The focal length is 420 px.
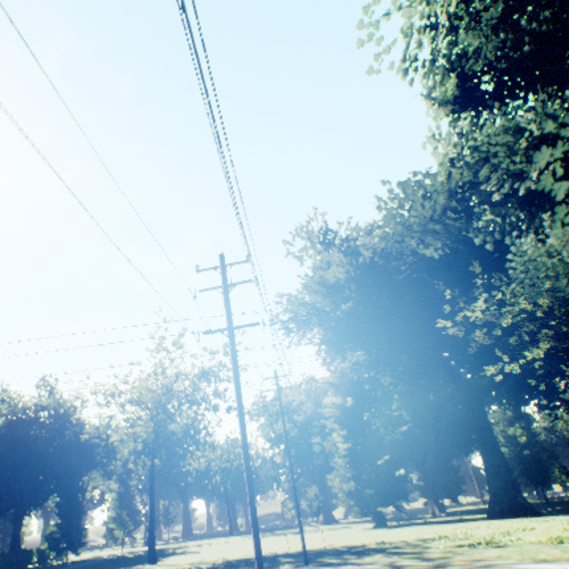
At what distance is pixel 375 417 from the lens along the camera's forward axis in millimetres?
54994

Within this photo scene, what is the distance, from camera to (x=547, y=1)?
17183 millimetres

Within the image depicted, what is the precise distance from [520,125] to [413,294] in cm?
2812

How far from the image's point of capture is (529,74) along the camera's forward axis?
61.8ft

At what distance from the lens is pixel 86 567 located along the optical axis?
40.1m

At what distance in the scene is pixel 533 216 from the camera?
24283 mm

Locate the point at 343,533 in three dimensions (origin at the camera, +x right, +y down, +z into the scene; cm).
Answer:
(641, 2856, 4666)

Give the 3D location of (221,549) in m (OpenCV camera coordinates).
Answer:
(-7.02, 29.31, 43.18)

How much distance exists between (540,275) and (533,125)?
13915mm

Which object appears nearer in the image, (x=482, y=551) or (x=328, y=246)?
(x=482, y=551)

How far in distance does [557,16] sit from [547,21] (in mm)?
330

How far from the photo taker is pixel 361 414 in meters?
58.7

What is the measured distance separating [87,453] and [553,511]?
58394 millimetres

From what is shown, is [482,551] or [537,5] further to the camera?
[482,551]

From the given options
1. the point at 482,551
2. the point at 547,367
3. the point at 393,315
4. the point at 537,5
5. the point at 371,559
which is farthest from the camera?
the point at 393,315

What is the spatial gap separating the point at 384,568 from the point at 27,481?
1955 inches

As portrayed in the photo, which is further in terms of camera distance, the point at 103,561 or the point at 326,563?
the point at 103,561

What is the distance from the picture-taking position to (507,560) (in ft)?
60.6

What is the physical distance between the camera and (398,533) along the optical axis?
3872 cm

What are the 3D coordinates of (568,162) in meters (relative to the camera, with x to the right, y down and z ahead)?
(10.15, -4.27, 17.63)

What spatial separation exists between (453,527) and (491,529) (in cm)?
717

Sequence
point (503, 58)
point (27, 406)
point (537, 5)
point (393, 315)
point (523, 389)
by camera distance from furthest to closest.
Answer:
point (27, 406)
point (523, 389)
point (393, 315)
point (503, 58)
point (537, 5)

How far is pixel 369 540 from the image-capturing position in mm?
35318
